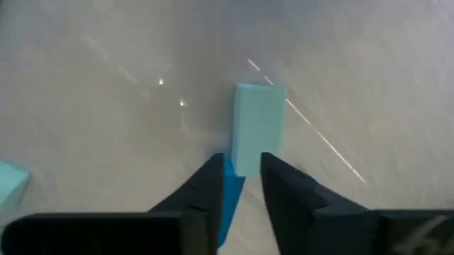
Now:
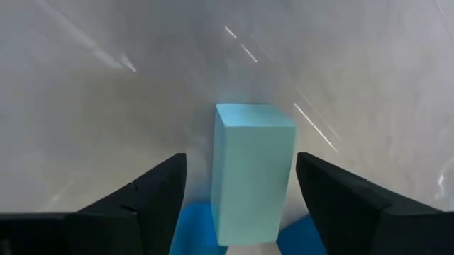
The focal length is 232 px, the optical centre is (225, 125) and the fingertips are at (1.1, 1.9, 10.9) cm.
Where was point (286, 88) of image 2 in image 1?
[284, 75]
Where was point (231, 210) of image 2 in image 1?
[248, 148]
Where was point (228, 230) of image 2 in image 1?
[246, 164]
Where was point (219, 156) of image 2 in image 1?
[239, 114]
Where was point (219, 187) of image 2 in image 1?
[237, 132]
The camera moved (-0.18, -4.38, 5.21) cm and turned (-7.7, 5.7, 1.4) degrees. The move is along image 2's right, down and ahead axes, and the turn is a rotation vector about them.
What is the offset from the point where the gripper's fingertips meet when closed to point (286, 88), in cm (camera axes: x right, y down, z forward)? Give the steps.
In image 1: (284, 75)
Lens distortion: small
With the camera's turn undone = (284, 75) rotated by (7.7, -5.7, -1.4) degrees = (260, 41)
Shift in y = 41 - 88 = -47 px
Pixels from centre = 41 - 125 = -84 px
Depth = (focal length * move down - pixels from centre * move ahead) / shift = (232 * (-4.38) - (-84) * 5.21) / (-47) = (-1016.16 - (-437.64)) / (-47) = -578.52 / (-47) = 12.3 cm
Right of the camera = (x - centre x) * depth / focal length = (286 - 225) * 12.3 / 232 = 3.2 cm
Down from the camera = (y - centre y) * depth / focal length = (88 - 125) * 12.3 / 232 = -2.0 cm
Offset = (right, down, depth) - fingertips = (3.2, -2.0, 12.3) - (1.1, 1.9, 10.9) = (2.1, -3.9, 1.4) cm
If I closed now, would that point be between the fingertips? no
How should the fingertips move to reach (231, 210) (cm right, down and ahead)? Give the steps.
In image 1: (248, 148)
Lens distortion: small
With the camera's turn undone = (248, 148) rotated by (7.7, -5.7, -1.4) degrees = (225, 116)
Shift in y = 116 - 210 = -94 px
Pixels from centre = 116 - 125 = -9 px
Depth = (focal length * move down - pixels from centre * move ahead) / shift = (232 * (-4.38) - (-9) * 5.21) / (-94) = (-1016.16 - (-46.89)) / (-94) = -969.27 / (-94) = 10.3 cm
Right of the camera = (x - centre x) * depth / focal length = (231 - 225) * 10.3 / 232 = 0.3 cm
Down from the camera = (y - centre y) * depth / focal length = (210 - 125) * 10.3 / 232 = 3.8 cm
Offset = (right, down, depth) - fingertips = (0.3, 3.8, 10.3) - (1.1, 1.9, 10.9) = (-0.8, 1.9, -0.6) cm
If I closed now, would that point be between the fingertips? maybe
